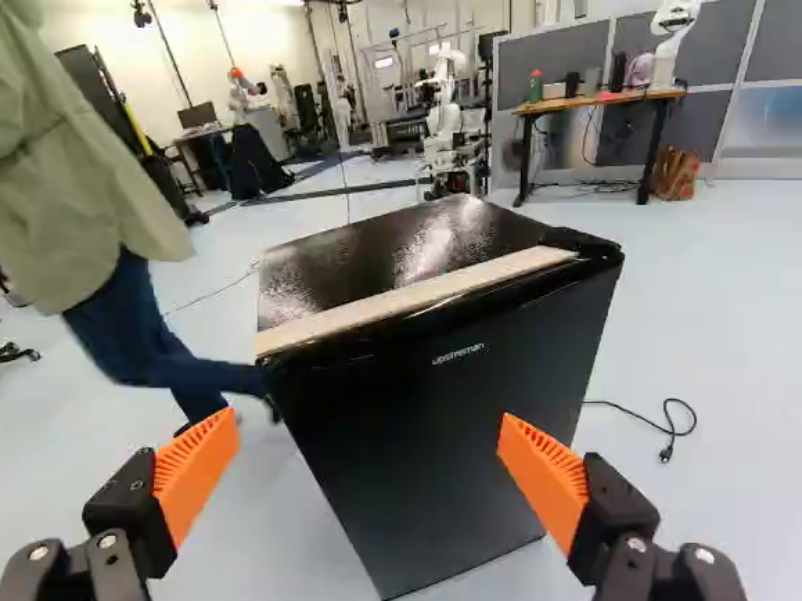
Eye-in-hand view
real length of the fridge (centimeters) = 86.5
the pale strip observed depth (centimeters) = 41.6
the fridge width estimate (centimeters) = 45.6
